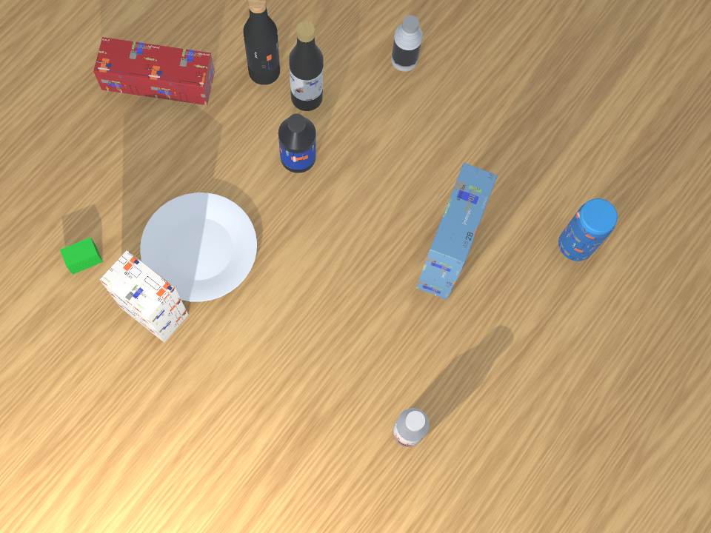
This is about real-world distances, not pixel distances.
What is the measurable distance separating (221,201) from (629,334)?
2.498ft

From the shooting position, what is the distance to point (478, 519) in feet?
4.959

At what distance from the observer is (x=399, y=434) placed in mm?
1473

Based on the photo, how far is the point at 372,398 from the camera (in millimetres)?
1567

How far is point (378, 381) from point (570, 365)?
1.102ft

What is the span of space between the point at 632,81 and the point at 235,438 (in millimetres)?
1009

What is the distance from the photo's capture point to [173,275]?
1612mm

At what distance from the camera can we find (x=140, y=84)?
1.683 m

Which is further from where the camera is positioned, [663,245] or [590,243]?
[663,245]

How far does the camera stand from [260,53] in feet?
5.377

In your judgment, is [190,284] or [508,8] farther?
[508,8]

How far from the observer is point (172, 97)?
5.625 ft

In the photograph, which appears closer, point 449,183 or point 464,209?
point 464,209

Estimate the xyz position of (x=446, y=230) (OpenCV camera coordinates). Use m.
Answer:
(0.142, -0.056, 1.445)

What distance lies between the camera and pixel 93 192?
1663 mm

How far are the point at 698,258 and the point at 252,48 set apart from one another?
88.7cm

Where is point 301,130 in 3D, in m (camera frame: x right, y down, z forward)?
(-0.092, -0.233, 1.574)

